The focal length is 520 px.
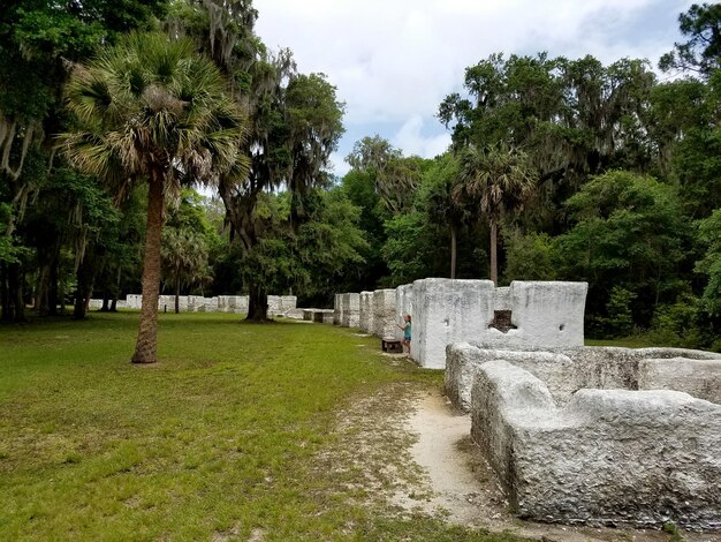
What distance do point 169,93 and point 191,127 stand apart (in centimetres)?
74

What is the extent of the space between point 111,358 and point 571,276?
20704 mm

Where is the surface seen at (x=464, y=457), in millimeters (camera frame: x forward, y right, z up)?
(5344, 1063, -1897)

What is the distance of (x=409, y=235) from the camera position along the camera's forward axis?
115 feet

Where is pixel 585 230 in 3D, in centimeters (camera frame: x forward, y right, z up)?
(2375, 1020, 185)

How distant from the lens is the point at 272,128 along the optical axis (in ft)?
82.7

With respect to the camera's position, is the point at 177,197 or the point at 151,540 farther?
the point at 177,197

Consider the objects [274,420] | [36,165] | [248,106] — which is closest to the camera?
[274,420]

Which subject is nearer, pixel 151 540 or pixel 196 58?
pixel 151 540

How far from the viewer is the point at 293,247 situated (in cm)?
2697

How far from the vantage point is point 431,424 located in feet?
22.0

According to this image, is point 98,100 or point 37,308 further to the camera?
point 37,308

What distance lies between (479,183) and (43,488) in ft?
69.1

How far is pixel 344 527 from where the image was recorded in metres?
3.72

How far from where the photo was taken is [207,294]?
5775 cm

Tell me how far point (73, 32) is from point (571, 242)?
20.9m

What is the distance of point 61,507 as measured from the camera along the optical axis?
13.0ft

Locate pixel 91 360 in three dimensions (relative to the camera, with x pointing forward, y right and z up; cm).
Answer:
(1157, -594, -197)

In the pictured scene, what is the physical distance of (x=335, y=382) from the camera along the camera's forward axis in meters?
9.68

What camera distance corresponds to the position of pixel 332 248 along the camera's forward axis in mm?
27547

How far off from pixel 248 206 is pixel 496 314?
1731cm

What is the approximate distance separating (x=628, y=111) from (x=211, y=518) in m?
31.2

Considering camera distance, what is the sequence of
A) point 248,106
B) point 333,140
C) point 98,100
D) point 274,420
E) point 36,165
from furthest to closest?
point 333,140, point 248,106, point 36,165, point 98,100, point 274,420
